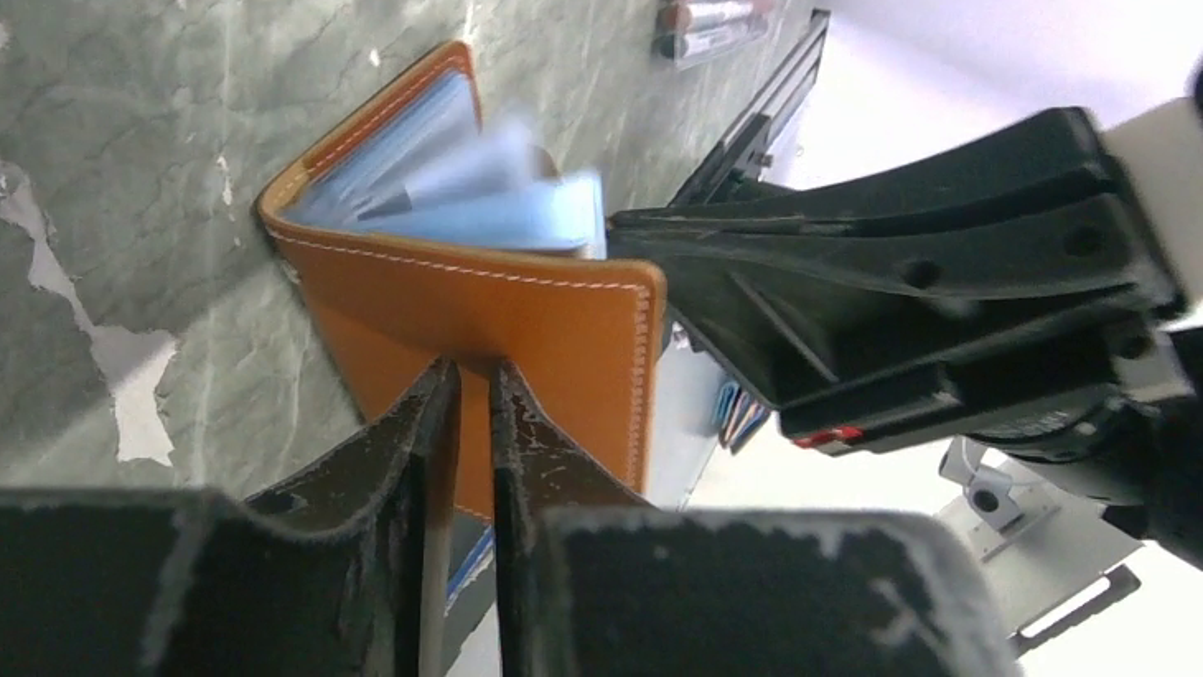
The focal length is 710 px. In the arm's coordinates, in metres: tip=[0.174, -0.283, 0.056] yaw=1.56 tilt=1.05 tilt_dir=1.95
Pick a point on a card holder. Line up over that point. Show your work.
Card holder: at (409, 298)
Going straight down, the gripper lands at: (377, 330)
Gap right in the image ≈ -0.001 m
Gap up in the image ≈ 0.013 m
Image right, in the arm's axes = (cos(yaw), sin(yaw)) = (cos(1.56), sin(1.56)) = (0.011, 1.000)
Image up, in the arm's axes = (-sin(yaw), cos(yaw)) = (-1.000, 0.011)
Move = gap right × image right + gap up × image up = -0.001 × (0.011, 1.000) + 0.013 × (-1.000, 0.011) = (-0.013, -0.001) m
Target = tip + move = (0.174, -0.283) + (-0.013, -0.001) = (0.161, -0.284) m
Length of the move = √((-0.013)² + (-0.001)²) = 0.013 m
Already lined up (within 0.02 m)? 0.013 < 0.02, so yes
